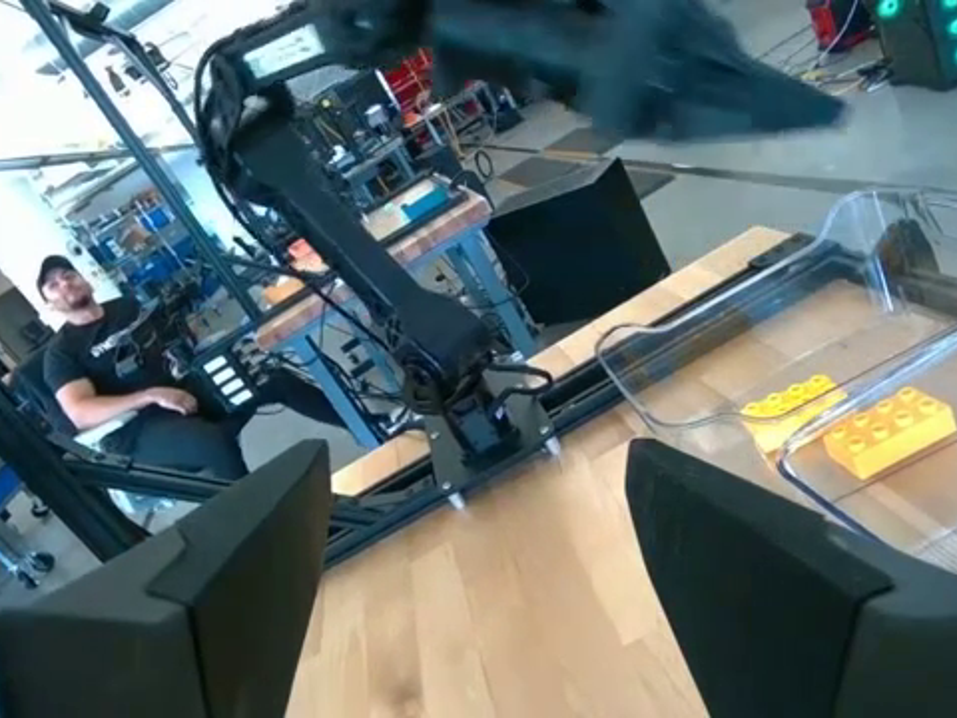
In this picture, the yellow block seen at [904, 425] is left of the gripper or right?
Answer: I'd say right.
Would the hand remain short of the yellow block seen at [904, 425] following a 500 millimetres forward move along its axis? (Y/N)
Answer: N
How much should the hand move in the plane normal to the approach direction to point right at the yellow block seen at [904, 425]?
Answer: Move 278 millimetres to the right and 120 millimetres down.
